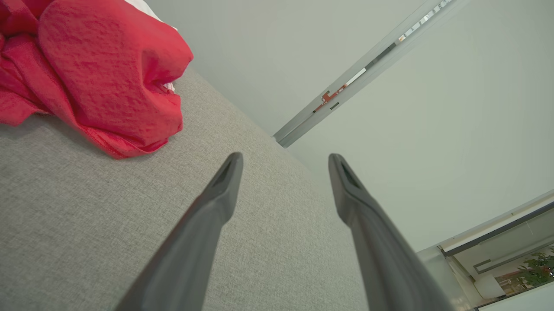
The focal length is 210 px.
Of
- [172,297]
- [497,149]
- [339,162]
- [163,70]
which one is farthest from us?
[497,149]

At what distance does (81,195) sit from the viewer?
159 mm

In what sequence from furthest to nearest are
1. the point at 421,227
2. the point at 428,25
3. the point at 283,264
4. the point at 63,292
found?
the point at 421,227, the point at 428,25, the point at 283,264, the point at 63,292

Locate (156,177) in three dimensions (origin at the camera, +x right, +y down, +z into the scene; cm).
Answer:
(-12.1, 2.8, 21.1)

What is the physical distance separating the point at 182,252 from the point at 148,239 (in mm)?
149

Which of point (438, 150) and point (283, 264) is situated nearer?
point (283, 264)

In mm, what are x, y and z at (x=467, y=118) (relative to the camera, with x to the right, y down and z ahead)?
(669, -108, 719)

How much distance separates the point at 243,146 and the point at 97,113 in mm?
211

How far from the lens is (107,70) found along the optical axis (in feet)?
0.521

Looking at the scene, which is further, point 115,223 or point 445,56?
point 445,56

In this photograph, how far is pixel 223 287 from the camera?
196 millimetres

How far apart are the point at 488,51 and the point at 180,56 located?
0.871 metres

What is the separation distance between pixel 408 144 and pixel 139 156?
853 mm

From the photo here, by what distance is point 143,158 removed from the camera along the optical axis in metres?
0.212

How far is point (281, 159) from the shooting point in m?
0.433

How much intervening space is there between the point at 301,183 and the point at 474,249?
5.208 metres

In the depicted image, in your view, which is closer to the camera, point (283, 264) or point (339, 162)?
point (339, 162)

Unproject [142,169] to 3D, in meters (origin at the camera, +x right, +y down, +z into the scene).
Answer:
(-0.132, 0.020, 0.205)

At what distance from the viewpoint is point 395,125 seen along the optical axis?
2.455 feet

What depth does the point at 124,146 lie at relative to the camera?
18.7 cm

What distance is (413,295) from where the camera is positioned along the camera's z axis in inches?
1.94

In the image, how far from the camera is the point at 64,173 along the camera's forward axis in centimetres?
15.8

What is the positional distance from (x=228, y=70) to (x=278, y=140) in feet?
0.989
